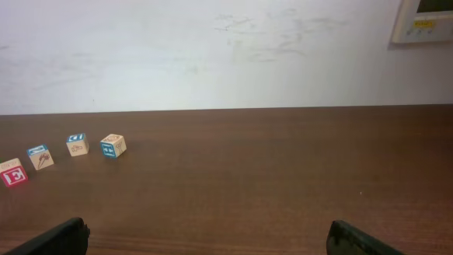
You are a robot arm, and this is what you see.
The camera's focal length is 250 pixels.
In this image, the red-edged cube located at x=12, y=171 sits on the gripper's left.
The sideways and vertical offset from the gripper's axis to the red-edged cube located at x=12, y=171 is 12.3 inches left and 5.6 inches down.
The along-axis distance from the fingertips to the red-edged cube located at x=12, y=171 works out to 10.5 inches.
